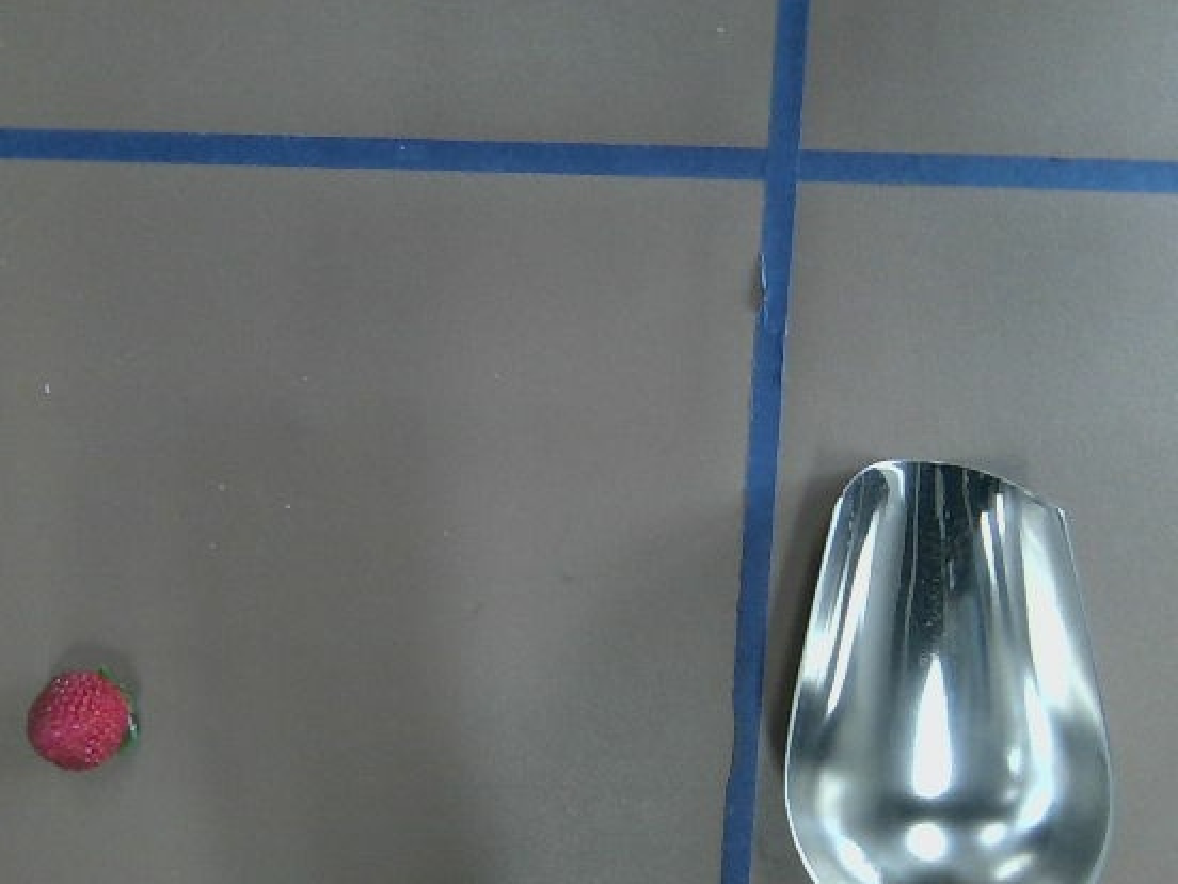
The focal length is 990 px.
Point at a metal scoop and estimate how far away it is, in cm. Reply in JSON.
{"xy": [948, 765], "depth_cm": 31.1}
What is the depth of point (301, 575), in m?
0.335
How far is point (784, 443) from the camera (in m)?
0.325
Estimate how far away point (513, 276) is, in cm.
32.3
